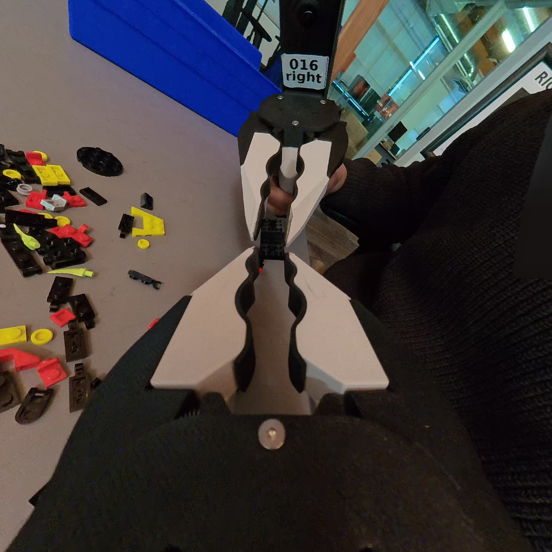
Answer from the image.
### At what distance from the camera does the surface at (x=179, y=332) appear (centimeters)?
About 7.9 cm from the camera.

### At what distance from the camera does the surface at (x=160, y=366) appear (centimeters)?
About 6.8 cm from the camera.

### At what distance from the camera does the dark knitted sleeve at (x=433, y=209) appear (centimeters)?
About 27.4 cm from the camera.

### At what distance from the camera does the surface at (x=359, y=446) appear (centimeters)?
About 4.8 cm from the camera.

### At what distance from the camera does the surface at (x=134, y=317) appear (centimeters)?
About 15.1 cm from the camera.

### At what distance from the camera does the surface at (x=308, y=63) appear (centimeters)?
About 19.3 cm from the camera.

